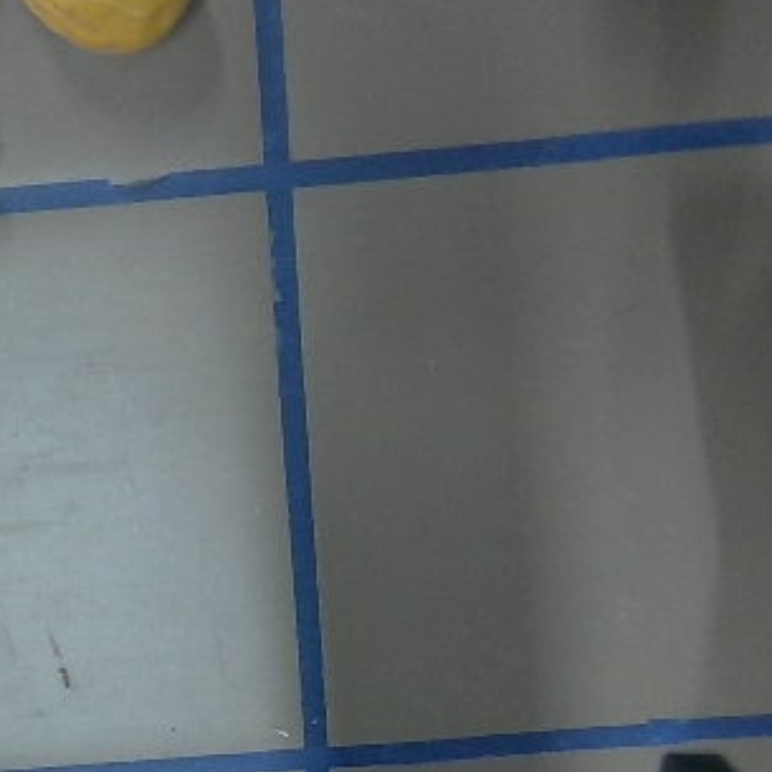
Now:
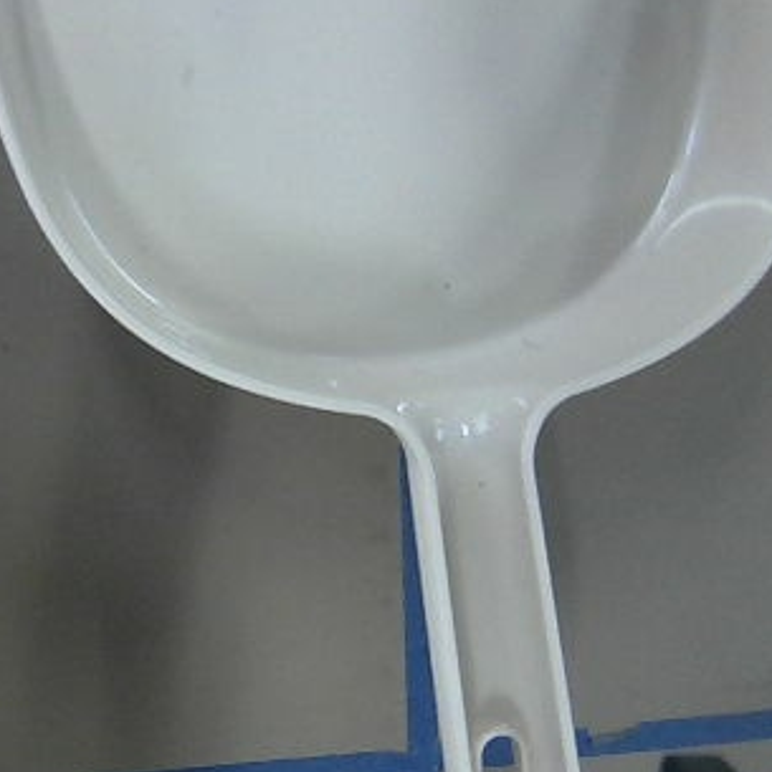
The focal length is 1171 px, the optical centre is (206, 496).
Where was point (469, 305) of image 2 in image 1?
out of view
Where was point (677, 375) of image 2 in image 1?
out of view
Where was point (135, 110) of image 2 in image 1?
out of view
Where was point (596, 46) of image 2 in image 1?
out of view
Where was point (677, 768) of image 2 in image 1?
on the gripper
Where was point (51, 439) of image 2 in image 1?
out of view
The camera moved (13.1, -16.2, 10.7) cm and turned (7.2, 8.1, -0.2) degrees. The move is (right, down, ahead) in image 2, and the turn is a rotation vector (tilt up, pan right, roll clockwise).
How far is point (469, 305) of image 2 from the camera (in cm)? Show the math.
Same point in image 1: out of view, so can't triangulate
Depth ≈ 36.0 cm
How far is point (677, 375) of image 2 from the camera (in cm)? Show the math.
Same point in image 1: out of view, so can't triangulate
Depth ≈ 37.0 cm
